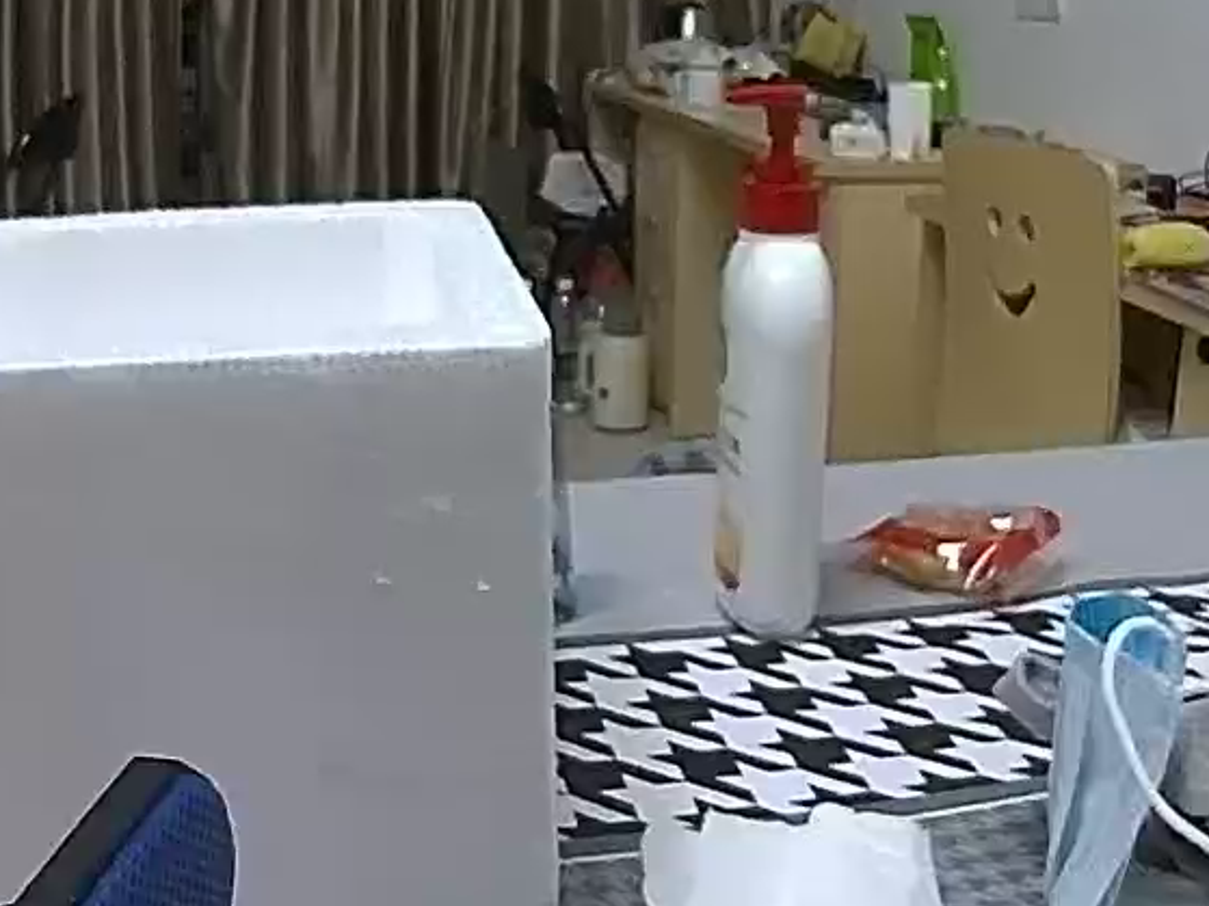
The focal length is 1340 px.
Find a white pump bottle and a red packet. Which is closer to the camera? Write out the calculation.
White pump bottle: pixel (771, 388), depth ≈ 46.2 cm
Red packet: pixel (959, 550), depth ≈ 52.8 cm
Comparison: 46.2 < 52.8
Closer to the camera: white pump bottle
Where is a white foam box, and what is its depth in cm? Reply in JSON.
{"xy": [187, 582], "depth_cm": 25.1}
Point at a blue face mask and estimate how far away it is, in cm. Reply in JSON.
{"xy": [1117, 777], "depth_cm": 29.8}
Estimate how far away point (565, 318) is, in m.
3.217
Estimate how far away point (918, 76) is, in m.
2.812
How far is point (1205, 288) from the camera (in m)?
1.167
